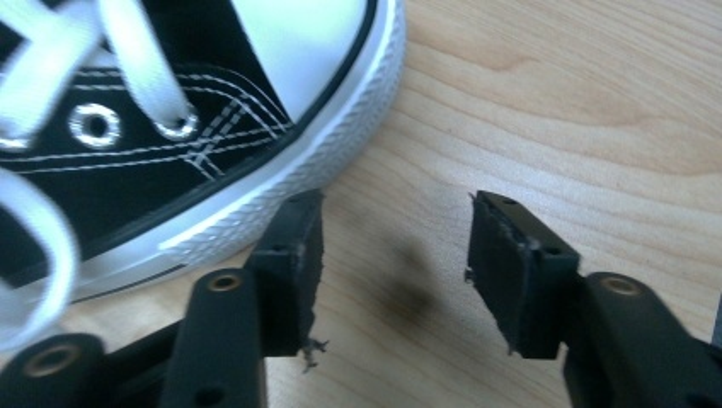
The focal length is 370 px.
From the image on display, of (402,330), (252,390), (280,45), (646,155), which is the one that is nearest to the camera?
(252,390)

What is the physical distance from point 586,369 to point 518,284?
1.8cm

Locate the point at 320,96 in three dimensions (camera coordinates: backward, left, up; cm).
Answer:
(-9.6, 1.0, 2.8)

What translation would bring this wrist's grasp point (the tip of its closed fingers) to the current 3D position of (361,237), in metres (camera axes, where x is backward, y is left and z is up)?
(-0.014, 0.008, -0.005)

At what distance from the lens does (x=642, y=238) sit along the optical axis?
0.434ft

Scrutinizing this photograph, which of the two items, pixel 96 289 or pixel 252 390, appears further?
pixel 96 289

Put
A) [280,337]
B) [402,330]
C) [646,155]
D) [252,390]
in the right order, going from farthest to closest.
[646,155] → [402,330] → [280,337] → [252,390]

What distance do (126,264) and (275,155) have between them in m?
0.047

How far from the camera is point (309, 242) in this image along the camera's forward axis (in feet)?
0.253

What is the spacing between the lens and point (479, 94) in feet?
0.471

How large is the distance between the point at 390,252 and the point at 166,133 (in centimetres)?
7.6

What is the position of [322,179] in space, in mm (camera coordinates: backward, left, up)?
(-112, 11, 7)

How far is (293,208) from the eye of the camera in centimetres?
9.5

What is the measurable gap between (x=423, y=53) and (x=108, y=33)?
4.22 inches

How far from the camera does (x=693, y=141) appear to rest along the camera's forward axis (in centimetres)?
14.4

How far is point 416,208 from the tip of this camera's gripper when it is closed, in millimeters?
21

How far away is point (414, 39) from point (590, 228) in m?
0.098

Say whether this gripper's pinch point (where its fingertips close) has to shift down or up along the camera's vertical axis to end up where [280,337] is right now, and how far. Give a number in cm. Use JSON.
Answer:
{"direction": "down", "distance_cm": 2.0}

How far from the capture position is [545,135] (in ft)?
0.462

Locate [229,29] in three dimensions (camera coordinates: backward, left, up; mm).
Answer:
(-89, 32, 42)

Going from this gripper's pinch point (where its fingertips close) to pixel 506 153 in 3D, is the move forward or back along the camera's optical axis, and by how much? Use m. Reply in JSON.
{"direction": "forward", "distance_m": 0.025}

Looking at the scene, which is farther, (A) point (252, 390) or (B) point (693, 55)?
(B) point (693, 55)

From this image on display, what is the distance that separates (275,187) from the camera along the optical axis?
98mm

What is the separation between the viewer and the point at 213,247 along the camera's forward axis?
10.2 centimetres

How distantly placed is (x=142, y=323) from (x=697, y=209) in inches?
7.78

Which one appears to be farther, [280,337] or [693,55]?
[693,55]

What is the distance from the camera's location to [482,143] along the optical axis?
0.138m
